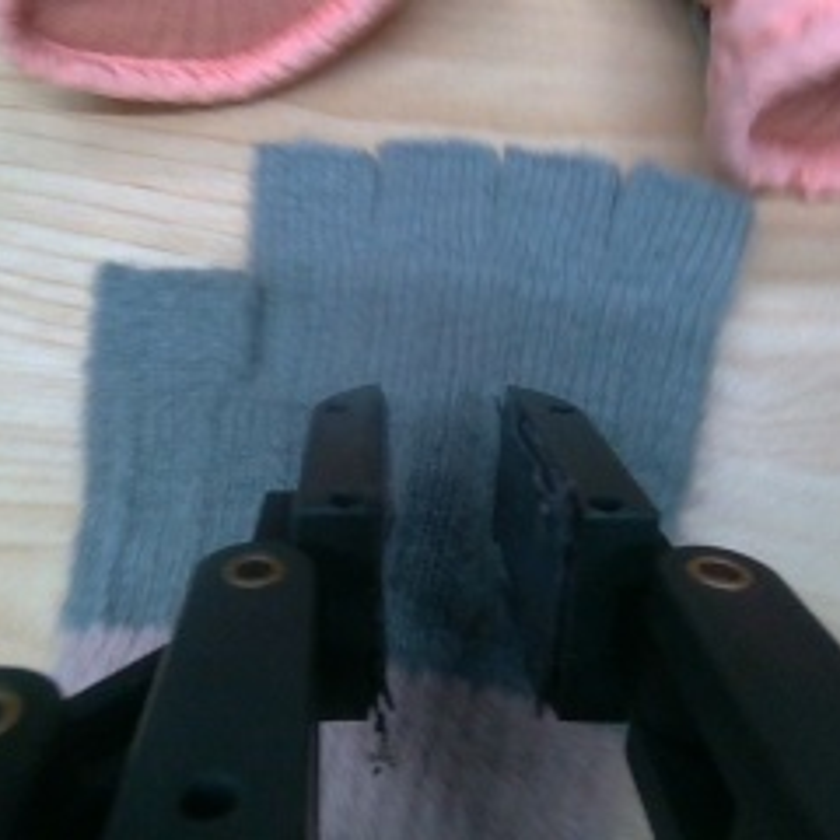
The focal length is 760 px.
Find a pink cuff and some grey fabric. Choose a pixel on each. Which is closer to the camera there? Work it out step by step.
Pink cuff: at (152, 50), depth ≈ 15.2 cm
Grey fabric: at (474, 271), depth ≈ 11.9 cm
Compare the depths: 11.9 < 15.2
Closer: grey fabric
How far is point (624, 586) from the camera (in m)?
0.071
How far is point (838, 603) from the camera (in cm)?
12.0
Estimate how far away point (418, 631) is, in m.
0.094
